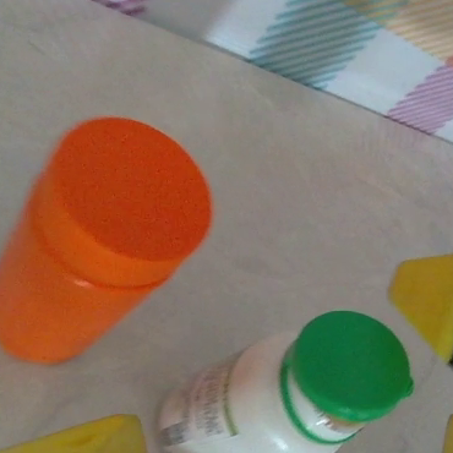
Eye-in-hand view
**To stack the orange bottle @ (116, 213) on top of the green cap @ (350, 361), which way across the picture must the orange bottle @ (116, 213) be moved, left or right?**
right

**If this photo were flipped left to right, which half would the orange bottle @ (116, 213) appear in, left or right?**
right

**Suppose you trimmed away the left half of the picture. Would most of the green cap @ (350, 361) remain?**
yes

